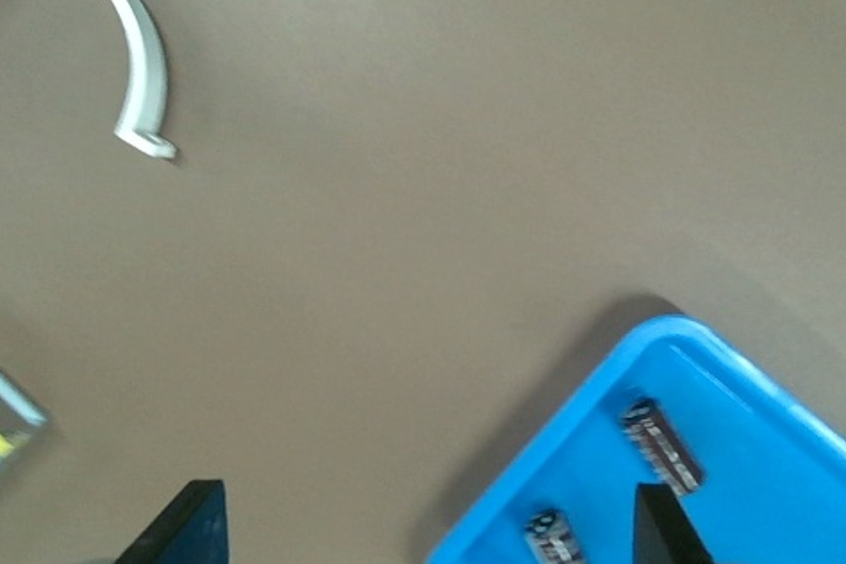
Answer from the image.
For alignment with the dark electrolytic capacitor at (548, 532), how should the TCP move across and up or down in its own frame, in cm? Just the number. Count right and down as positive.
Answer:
[5.9, 14.2]
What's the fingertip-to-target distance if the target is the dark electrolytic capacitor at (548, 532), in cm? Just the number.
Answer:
31.8
